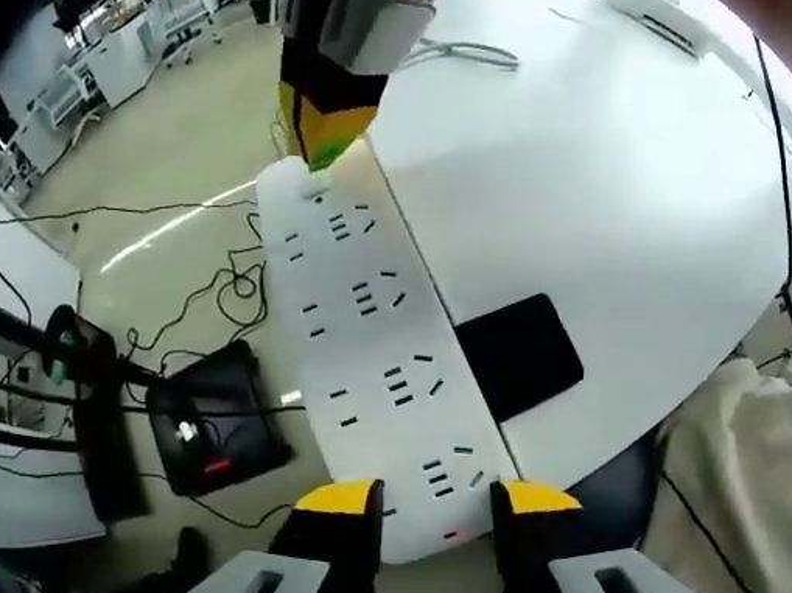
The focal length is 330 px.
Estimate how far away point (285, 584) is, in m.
0.048
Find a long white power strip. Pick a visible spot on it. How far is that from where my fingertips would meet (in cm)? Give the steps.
Where the fingertips would meet: pixel (426, 454), depth ≈ 12.4 cm
Long white power strip: pixel (400, 416), depth ≈ 13.0 cm
Ahead = object depth − fingertip depth = 13.0 − 12.4 = 0.6 cm
Right of the fingertips ≈ -1.1 cm
Down from the fingertips ≈ -1.5 cm
Total distance = √(ahead² + right² + down²) = √(0.6² + (-1.1)² + (-1.5)²) = 2.0 cm
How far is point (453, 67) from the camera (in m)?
0.235
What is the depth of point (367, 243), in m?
0.152
